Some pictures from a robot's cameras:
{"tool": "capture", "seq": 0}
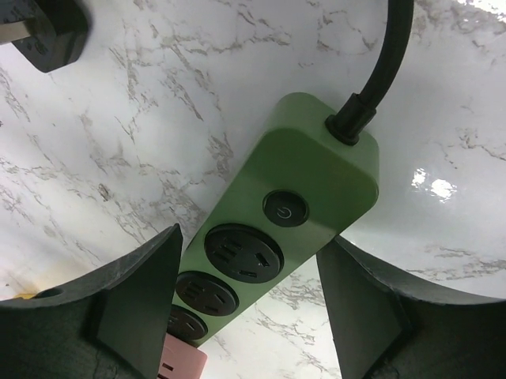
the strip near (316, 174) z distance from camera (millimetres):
101
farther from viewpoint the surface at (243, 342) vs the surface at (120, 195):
surface at (243, 342)
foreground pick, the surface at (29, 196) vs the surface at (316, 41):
surface at (316, 41)
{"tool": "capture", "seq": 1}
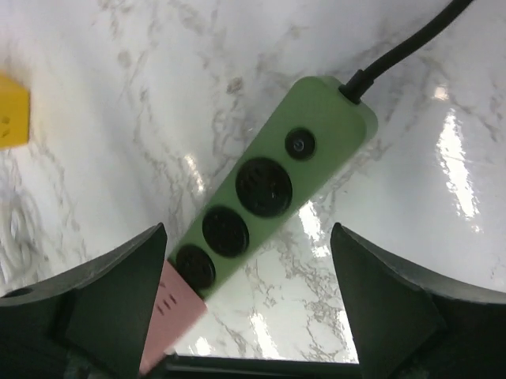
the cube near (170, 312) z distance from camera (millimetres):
204
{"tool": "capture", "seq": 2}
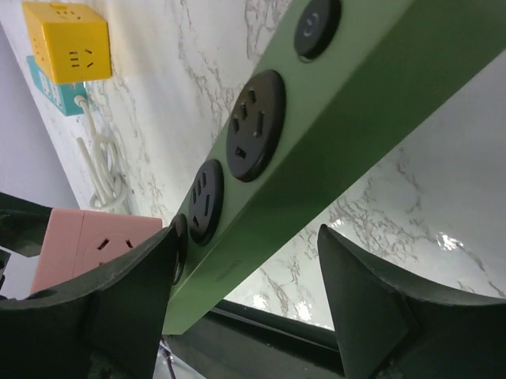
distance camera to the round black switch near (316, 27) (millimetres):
78
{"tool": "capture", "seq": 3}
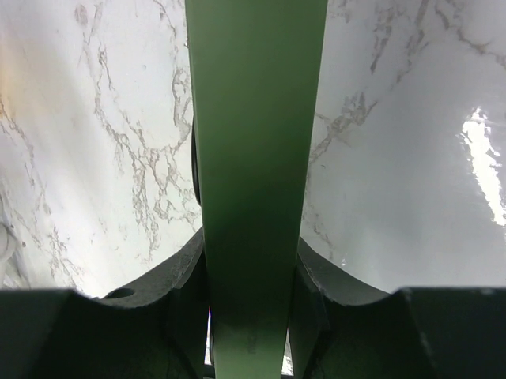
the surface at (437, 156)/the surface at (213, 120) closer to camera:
surface at (213, 120)
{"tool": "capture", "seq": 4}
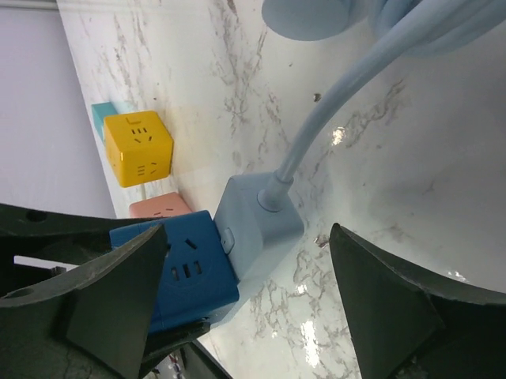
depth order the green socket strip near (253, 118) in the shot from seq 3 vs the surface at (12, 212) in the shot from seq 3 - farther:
surface at (12, 212) in the shot from seq 3
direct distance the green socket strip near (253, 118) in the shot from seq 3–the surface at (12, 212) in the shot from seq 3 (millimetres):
390
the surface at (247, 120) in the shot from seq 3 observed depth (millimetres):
73
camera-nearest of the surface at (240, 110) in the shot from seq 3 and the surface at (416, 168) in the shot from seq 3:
surface at (240, 110) in the shot from seq 3
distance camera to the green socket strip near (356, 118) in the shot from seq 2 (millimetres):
78
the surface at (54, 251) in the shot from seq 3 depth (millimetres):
331
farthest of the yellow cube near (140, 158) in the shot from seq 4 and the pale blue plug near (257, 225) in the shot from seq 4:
yellow cube
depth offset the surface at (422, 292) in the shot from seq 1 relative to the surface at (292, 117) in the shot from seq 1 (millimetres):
-81
